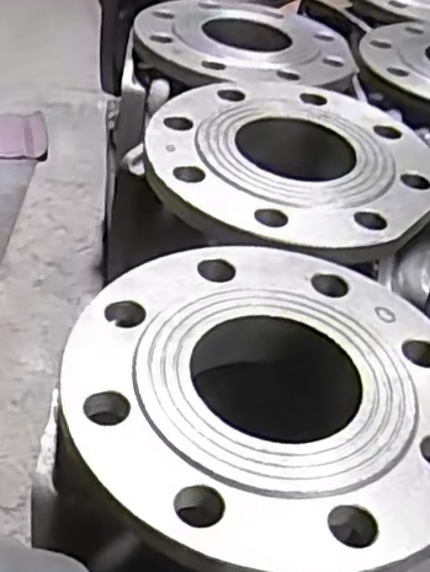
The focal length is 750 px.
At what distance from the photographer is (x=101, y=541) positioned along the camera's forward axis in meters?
0.344

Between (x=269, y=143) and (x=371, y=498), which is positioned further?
(x=269, y=143)

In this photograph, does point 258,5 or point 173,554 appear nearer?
point 173,554

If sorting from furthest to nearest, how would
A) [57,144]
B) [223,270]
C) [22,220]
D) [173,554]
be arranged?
1. [57,144]
2. [22,220]
3. [223,270]
4. [173,554]

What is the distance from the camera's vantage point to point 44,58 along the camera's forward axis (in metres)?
1.428

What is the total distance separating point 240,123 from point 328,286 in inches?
6.46

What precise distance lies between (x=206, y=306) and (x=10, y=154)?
3.079 ft

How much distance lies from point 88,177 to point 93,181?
0.044 feet

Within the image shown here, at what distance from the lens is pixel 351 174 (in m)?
0.483

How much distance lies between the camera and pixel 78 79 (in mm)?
1431

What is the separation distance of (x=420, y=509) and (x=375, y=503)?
0.75 inches

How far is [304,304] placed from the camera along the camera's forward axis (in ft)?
1.274

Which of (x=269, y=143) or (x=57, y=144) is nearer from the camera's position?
(x=269, y=143)

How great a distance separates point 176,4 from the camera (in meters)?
0.713

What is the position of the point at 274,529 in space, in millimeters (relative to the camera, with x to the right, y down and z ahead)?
(23, 95, 289)

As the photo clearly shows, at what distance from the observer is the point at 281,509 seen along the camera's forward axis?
296mm

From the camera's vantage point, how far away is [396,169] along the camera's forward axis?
0.501 meters

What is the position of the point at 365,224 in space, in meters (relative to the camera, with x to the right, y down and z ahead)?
(0.089, -0.036, 0.458)

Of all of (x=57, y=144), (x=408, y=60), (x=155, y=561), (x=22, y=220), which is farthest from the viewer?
(x=57, y=144)

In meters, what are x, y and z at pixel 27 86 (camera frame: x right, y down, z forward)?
(-0.351, -0.372, 1.425)

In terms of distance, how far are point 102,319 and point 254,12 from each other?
0.449m

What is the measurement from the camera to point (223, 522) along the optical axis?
0.289 metres

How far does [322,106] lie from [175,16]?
0.206 m
